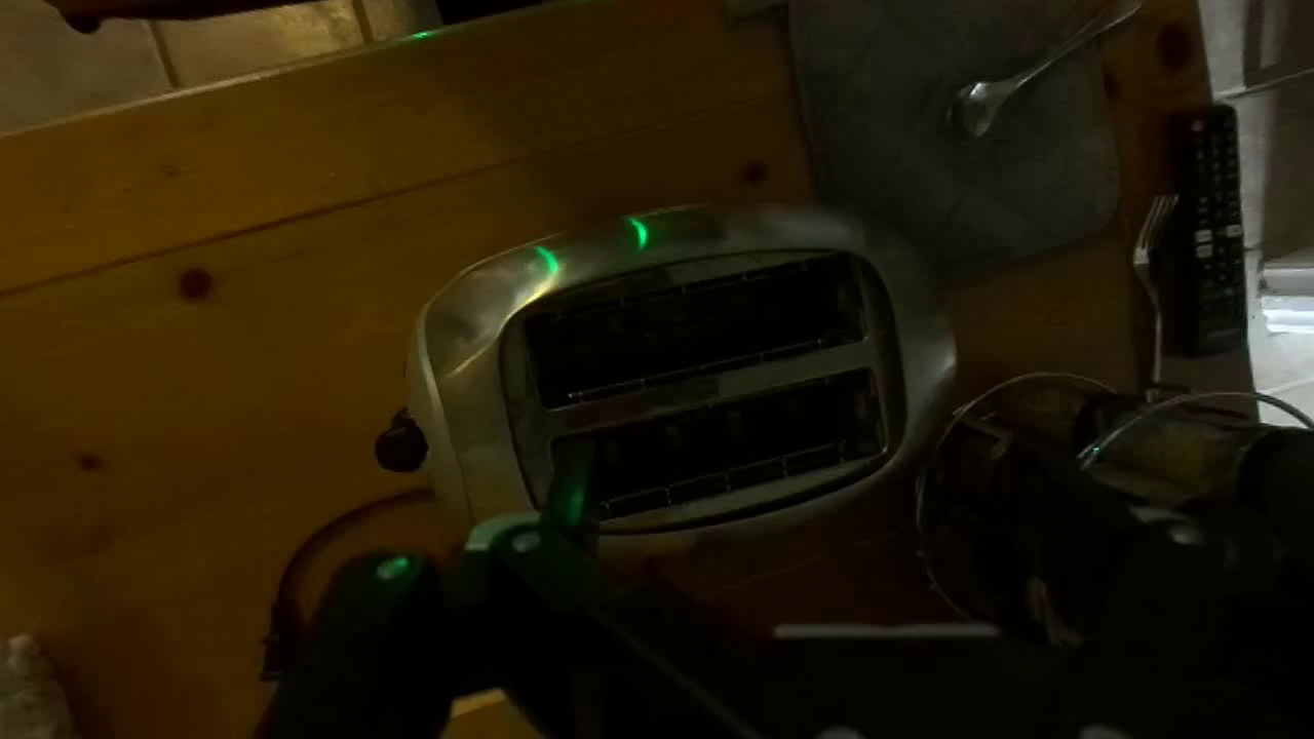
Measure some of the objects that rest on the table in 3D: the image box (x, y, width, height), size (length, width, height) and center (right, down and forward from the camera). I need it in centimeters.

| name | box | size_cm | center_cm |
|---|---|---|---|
| black remote control | [1156, 105, 91, 251] | [16.5, 5.3, 2.0] | [37.3, -9.3, 52.1] |

